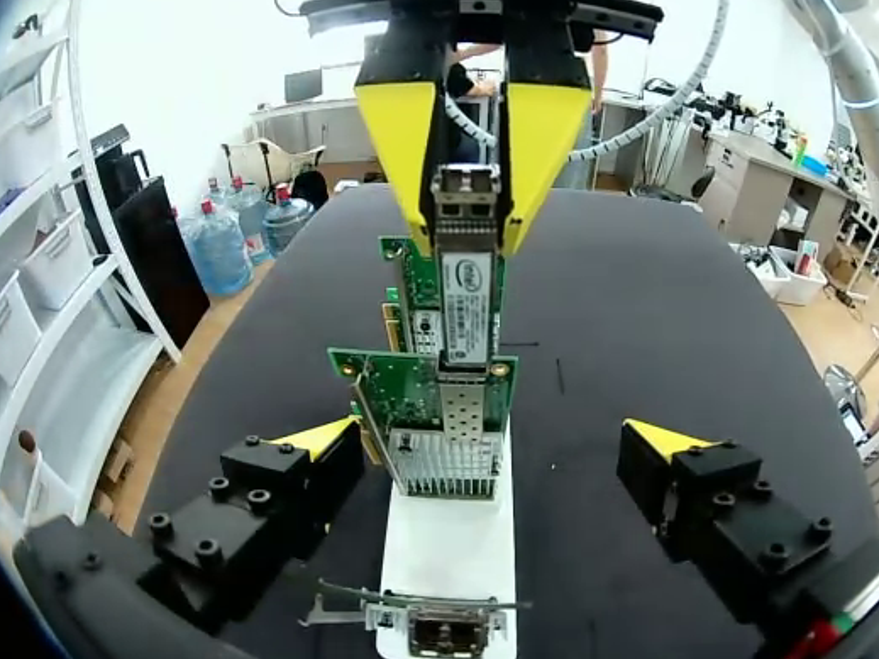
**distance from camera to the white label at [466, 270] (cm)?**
9.9 centimeters

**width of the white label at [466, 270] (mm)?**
13 millimeters

